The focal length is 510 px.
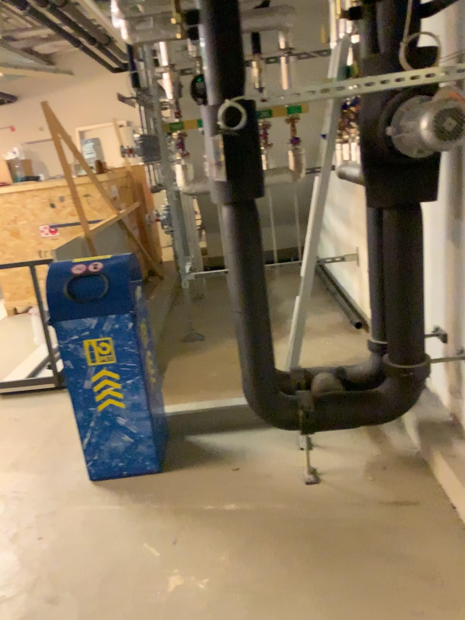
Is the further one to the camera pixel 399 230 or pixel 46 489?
pixel 46 489

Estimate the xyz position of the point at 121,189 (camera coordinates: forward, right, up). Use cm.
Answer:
(471, -102, 105)

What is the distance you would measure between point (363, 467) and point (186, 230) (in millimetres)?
2375

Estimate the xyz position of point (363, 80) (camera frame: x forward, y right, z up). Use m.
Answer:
(1.72, 0.44, 0.75)

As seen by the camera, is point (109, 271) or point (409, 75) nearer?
point (409, 75)

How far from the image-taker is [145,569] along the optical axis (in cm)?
196

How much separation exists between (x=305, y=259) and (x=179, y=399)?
1171 millimetres

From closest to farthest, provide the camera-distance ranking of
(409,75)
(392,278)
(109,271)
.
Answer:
1. (409,75)
2. (392,278)
3. (109,271)

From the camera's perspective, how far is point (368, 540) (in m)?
1.96

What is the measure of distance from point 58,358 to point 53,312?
0.80 feet

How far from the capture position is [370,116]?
6.34ft

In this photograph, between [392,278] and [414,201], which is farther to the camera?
[392,278]

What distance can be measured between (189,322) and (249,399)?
2512 millimetres

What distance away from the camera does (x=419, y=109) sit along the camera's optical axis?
161 centimetres

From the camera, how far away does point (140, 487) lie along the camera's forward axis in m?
2.46

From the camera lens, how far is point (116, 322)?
7.63ft

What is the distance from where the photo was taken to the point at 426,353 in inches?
99.4

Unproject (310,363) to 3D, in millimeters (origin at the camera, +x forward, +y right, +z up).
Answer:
(3537, 544, -416)

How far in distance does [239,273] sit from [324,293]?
2.89 metres

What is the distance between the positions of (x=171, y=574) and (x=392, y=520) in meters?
0.89

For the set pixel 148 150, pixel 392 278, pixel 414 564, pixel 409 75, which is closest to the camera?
pixel 409 75

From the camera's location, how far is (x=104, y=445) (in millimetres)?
2504

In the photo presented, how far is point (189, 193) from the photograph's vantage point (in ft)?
13.1
